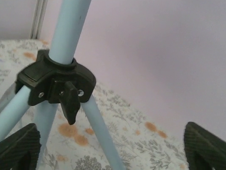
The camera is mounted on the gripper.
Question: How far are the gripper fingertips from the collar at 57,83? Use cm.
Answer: 5.7 centimeters

